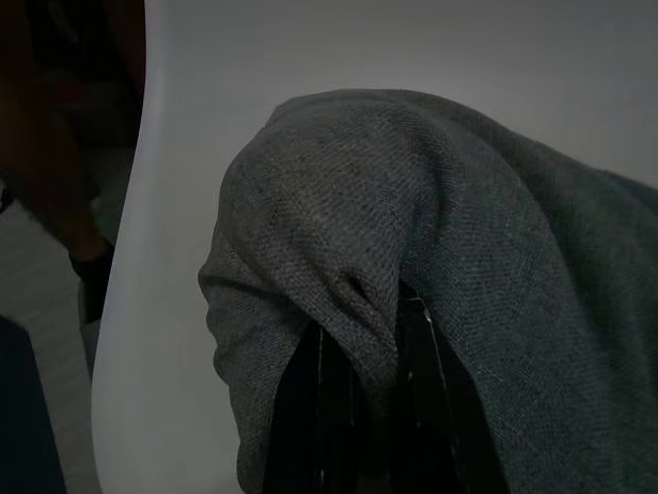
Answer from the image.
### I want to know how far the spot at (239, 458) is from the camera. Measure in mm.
96

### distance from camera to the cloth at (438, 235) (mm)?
103

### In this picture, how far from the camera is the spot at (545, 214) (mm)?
124

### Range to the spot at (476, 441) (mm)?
65

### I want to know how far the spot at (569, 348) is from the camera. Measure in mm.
101

